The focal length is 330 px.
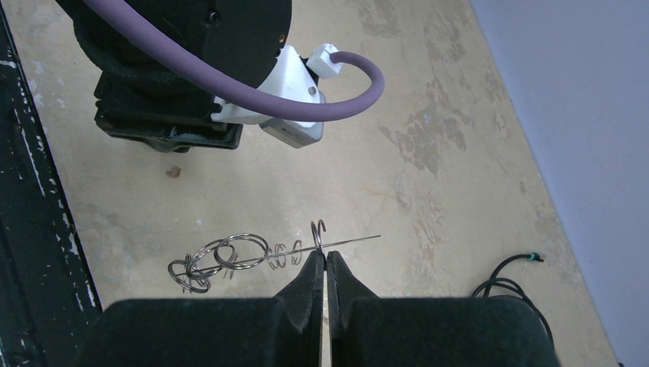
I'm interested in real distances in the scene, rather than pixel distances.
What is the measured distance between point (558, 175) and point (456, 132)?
0.259 meters

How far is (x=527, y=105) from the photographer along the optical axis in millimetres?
644

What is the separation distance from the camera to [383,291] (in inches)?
16.27

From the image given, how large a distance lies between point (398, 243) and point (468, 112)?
0.287 metres

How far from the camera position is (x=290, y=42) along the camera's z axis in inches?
16.94

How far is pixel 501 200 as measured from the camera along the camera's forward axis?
22.07 inches

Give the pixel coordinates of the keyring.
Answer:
(230, 254)

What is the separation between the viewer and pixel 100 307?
280mm

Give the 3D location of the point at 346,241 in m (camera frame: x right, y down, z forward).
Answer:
(0.019, 0.065, 0.405)

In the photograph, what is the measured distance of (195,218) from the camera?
0.331m

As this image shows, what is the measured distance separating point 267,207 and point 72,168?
0.595 ft

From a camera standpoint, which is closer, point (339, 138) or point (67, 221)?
point (67, 221)

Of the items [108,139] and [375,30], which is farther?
[375,30]

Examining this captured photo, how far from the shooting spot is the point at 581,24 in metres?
0.548

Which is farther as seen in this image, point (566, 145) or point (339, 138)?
point (566, 145)

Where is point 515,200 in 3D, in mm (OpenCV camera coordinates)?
(324, 22, 579)

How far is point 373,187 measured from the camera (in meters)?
0.442

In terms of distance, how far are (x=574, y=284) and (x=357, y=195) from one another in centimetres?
48.2
